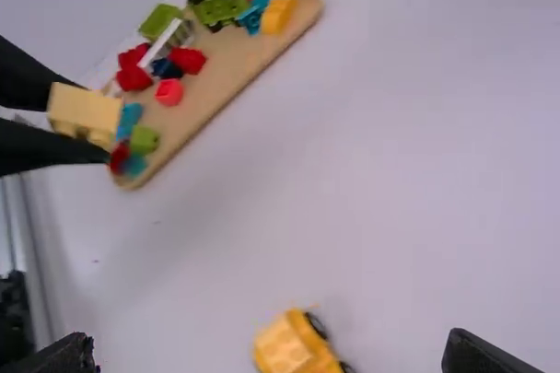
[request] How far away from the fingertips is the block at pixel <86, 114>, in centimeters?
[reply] Right now, the block at pixel <86, 114> is 15.0 cm from the gripper tips.
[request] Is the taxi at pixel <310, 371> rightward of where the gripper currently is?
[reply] yes
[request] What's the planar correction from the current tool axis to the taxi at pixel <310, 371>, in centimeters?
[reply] The sideways and vertical offset from the gripper's axis to the taxi at pixel <310, 371> is 3.3 cm to the right and 15.4 cm down.
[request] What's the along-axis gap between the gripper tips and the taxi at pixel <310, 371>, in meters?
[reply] In the gripper's forward direction, the gap from the tips to the taxi at pixel <310, 371> measures 0.128 m.
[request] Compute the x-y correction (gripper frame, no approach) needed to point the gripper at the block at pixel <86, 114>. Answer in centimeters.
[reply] To center the block at pixel <86, 114> on the tool axis, the gripper moves 9.1 cm to the left and 4.2 cm up.
